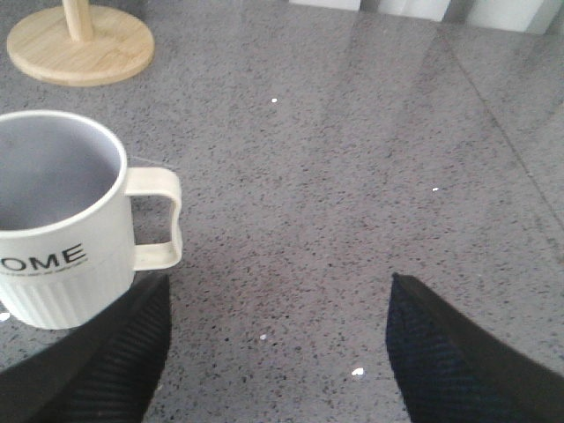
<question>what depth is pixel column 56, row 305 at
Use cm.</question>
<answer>22.8</answer>
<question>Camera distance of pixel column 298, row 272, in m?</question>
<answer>0.303</answer>
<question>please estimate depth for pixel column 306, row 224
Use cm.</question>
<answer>33.3</answer>
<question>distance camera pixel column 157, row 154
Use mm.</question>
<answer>357</answer>
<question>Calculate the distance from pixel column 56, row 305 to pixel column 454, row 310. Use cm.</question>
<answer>20.6</answer>
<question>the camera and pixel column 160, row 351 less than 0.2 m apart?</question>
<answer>Yes.</answer>
